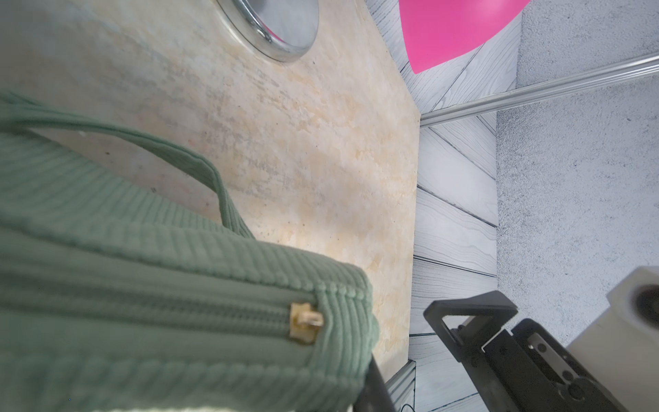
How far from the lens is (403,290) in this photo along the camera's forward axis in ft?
1.953

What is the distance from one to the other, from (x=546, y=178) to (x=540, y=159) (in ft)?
0.165

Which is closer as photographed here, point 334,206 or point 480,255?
point 334,206

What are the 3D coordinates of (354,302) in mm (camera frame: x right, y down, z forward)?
(6, 25, 71)

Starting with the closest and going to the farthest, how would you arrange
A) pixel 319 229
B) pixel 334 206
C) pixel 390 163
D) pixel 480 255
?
pixel 319 229, pixel 334 206, pixel 390 163, pixel 480 255

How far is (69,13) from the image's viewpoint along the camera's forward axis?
0.445ft

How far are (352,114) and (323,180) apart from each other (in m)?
0.142

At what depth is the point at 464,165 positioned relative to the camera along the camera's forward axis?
65.1 centimetres

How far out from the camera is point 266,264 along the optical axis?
0.065 m

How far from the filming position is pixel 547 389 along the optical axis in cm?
14.7

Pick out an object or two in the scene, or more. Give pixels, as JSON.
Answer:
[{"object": "bag", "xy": [142, 285]}]

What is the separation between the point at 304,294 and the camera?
66mm

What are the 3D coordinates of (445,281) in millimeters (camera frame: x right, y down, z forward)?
(299, 167, 630)

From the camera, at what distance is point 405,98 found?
60.7 centimetres

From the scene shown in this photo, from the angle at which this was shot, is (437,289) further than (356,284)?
Yes

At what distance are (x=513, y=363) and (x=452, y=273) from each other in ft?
1.615

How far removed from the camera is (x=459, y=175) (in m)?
0.654

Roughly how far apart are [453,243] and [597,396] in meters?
0.541
